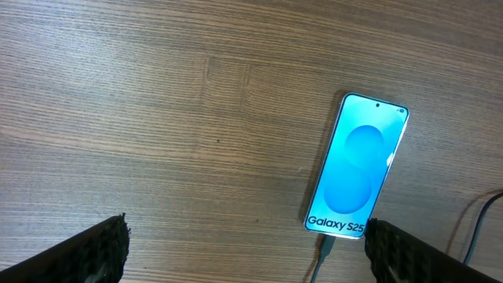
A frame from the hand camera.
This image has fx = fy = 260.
Tell me the actual length of the phone seen at x=371, y=123. Use metres.
Roughly 0.144 meters.
What distance is the phone seen at x=371, y=123 from the camera at? Use metres.
Roughly 0.244 meters.
